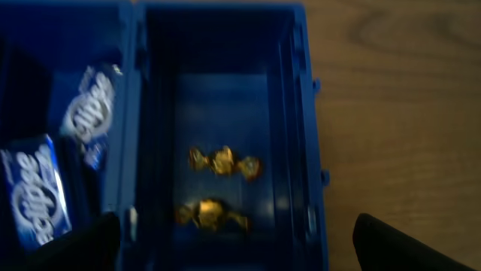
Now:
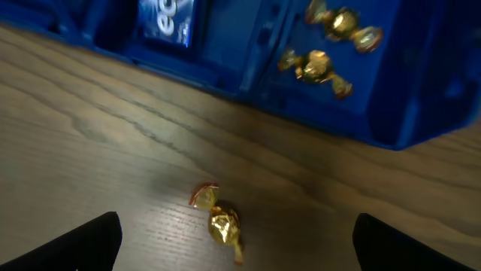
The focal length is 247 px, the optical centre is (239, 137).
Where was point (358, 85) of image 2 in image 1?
[257, 215]
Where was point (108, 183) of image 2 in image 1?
out of view
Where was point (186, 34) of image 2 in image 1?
hidden
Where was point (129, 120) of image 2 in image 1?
out of view
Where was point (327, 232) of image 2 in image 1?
out of view
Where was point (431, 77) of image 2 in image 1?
[292, 222]
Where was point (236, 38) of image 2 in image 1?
hidden
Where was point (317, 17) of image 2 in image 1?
[199, 166]
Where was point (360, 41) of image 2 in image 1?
[245, 171]
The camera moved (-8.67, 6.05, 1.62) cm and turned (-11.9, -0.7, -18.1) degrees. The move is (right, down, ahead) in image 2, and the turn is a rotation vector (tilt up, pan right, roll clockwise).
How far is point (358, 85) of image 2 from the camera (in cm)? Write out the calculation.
Match in image 1: (257, 215)
Lens distortion: small
Without the rotation = (257, 215) rotated by (11.9, 0.7, 18.1) degrees = (243, 164)
Shift in x = 243 - 358 = -115 px
Pixels from centre = 243 - 239 = 4 px
Depth = (focal length * move right - pixels from centre * move ahead) / shift = (247 * (-8.67) - 4 * 1.62) / (-115) = (-2141.49 - 6.48) / (-115) = -2147.97 / (-115) = 18.7 cm
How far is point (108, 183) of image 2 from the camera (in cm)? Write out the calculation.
Match in image 1: out of view, so can't triangulate
Depth by eye ≈ 17.4 cm
